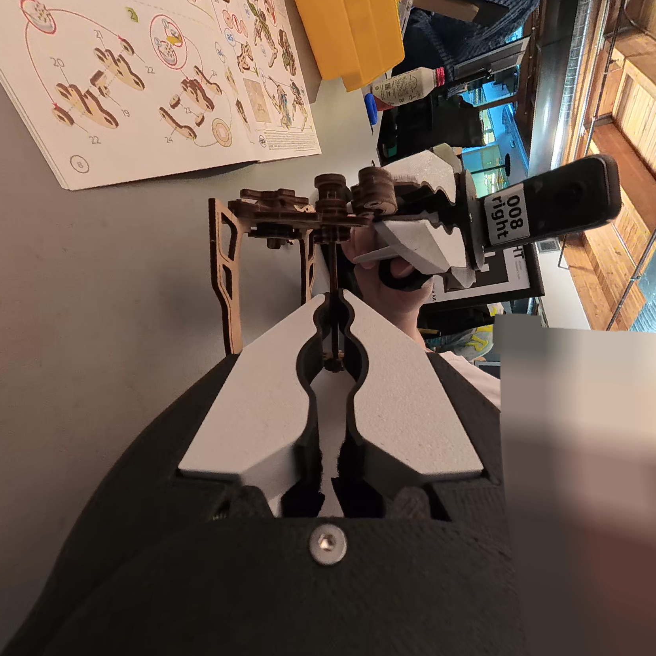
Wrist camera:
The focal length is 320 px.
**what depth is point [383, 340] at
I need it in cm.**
~10.1 centimetres

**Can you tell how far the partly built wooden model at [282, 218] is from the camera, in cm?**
~12.8 centimetres

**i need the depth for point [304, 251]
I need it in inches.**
~6.1 inches

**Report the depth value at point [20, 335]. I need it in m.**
~0.107 metres

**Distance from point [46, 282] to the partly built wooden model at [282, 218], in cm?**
~8.6 centimetres

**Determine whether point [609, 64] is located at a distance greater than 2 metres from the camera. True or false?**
true

